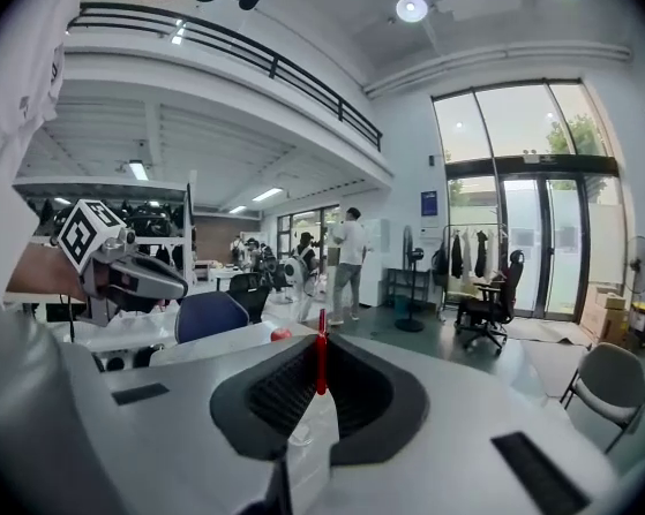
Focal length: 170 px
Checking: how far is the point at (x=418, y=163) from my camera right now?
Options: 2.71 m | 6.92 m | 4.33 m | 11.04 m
2.71 m
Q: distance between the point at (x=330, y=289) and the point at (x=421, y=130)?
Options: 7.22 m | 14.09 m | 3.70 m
3.70 m
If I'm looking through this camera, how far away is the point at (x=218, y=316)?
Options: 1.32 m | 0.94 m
0.94 m
